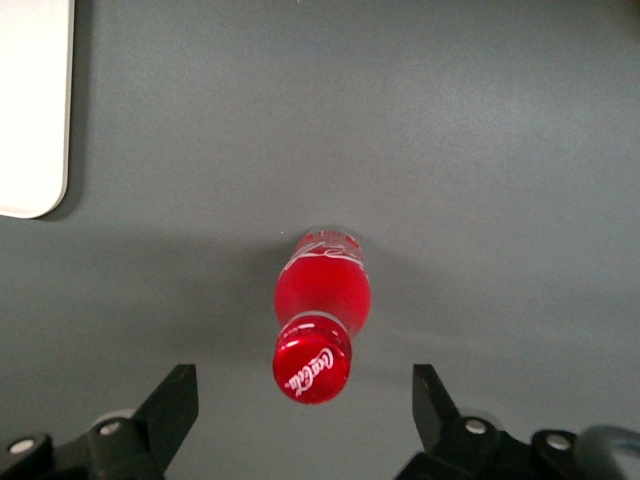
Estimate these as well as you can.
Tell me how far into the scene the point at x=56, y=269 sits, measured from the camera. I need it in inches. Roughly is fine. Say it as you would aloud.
Twelve inches.
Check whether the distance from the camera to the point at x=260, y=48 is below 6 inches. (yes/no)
No.
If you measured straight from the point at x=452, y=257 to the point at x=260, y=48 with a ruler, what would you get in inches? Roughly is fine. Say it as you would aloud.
Nine inches.
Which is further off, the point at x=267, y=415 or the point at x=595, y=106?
The point at x=267, y=415.
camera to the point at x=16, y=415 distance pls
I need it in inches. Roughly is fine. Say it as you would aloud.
Thirteen inches.
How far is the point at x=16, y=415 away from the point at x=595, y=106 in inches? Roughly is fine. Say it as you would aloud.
Twenty-two inches.
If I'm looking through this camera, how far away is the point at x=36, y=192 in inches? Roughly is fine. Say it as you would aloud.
Twelve inches.
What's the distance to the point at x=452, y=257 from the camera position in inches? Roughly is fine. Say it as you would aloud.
Twelve inches.
